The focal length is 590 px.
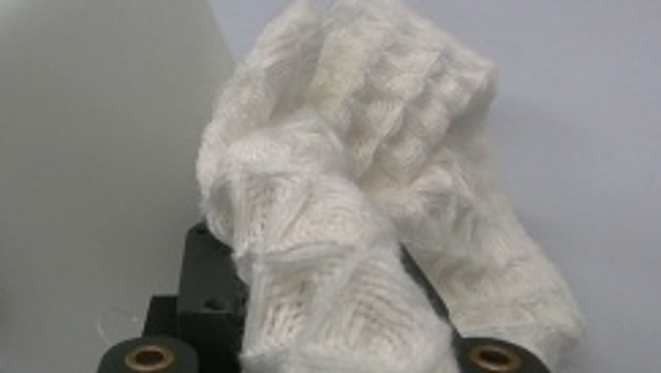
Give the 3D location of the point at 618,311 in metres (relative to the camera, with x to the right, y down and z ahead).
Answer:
(0.068, 0.030, 0.151)

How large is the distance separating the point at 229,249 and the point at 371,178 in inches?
1.27

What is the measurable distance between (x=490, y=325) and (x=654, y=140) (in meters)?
0.096

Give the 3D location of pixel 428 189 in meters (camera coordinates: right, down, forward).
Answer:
(0.017, 0.001, 0.113)

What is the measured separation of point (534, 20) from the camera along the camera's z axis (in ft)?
0.775

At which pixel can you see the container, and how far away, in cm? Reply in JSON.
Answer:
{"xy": [14, 140], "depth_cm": 8.8}

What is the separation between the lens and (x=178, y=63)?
0.098 meters

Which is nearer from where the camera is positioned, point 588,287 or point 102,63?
point 102,63

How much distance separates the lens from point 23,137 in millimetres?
88

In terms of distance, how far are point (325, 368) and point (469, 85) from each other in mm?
78

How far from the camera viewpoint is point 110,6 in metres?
0.095

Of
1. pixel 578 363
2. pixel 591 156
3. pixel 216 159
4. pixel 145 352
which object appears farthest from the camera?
pixel 591 156

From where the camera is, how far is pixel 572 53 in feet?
0.717

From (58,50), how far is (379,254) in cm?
5.8

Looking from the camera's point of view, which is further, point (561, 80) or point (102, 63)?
point (561, 80)

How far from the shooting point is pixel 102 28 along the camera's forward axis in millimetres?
94

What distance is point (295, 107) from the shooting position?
0.339ft

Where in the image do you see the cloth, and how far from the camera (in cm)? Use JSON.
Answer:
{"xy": [357, 358], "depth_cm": 6.8}

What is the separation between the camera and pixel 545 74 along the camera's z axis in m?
0.215
